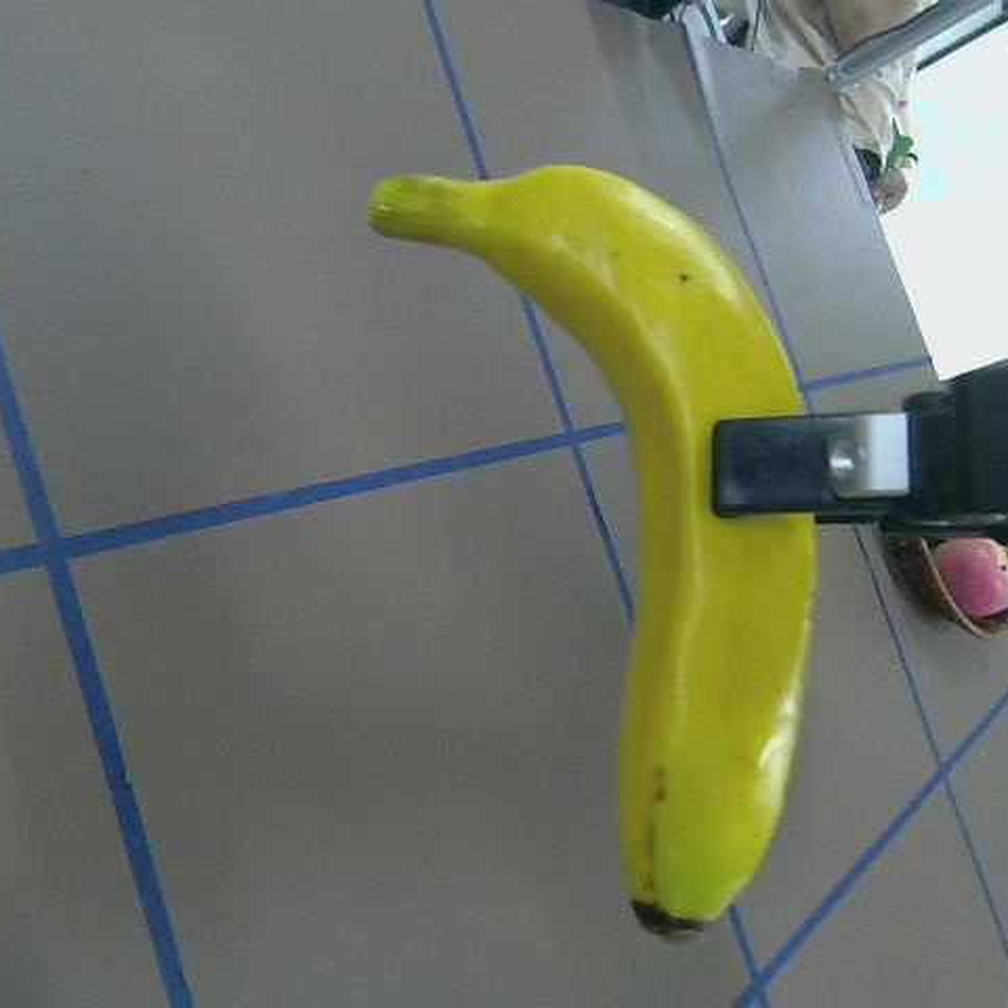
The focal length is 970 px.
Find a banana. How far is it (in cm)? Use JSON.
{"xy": [624, 271], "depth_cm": 23.5}
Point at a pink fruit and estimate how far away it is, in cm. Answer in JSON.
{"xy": [975, 565], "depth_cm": 97.3}
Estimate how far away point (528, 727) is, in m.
0.58
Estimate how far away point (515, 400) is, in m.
0.66
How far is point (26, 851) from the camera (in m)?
0.38
